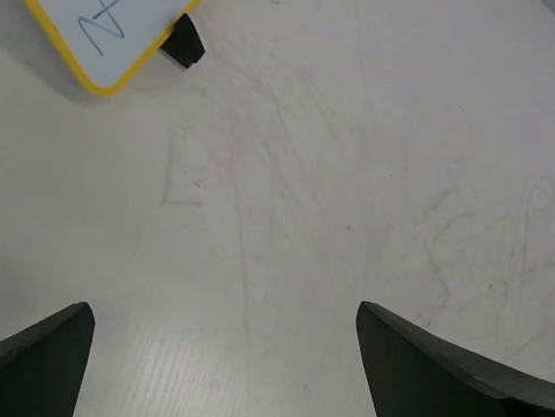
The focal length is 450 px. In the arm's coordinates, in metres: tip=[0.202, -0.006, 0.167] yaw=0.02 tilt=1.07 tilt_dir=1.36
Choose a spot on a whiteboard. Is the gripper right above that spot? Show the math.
Whiteboard: pixel (104, 21)
Going straight down, the gripper lands at: (130, 317)
Gap right in the image ~ -0.030 m
Gap up in the image ~ 0.182 m
Image right, in the arm's axes = (cos(yaw), sin(yaw)) = (cos(0.02), sin(0.02)) = (1.000, 0.020)
Image up, in the arm's axes = (-sin(yaw), cos(yaw)) = (-0.020, 1.000)
Move = gap right * image right + gap up * image up = -0.030 * (1.000, 0.020) + 0.182 * (-0.020, 1.000) = (-0.034, 0.181) m
Goal = tip + move = (0.202, -0.006) + (-0.034, 0.181) = (0.168, 0.175) m
Distance to move = sqrt((-0.034)**2 + 0.181**2) = 0.184 m
Lined up (within 0.02 m)? 0.184 >= 0.02, so no
